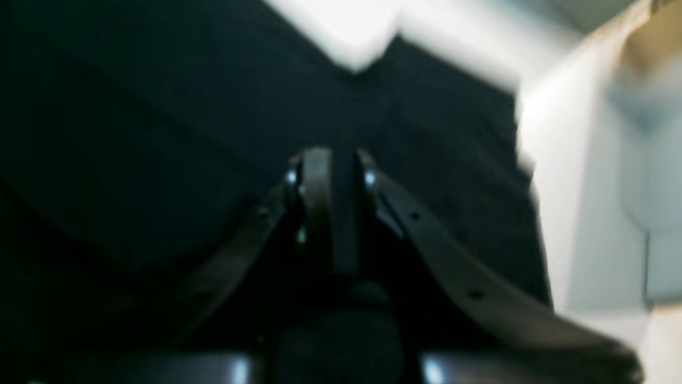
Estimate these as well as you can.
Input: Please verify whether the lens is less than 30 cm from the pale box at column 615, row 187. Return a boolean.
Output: False
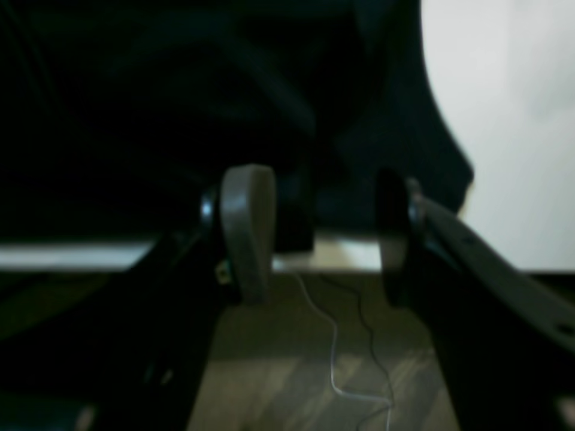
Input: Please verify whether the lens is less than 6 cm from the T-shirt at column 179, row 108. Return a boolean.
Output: False
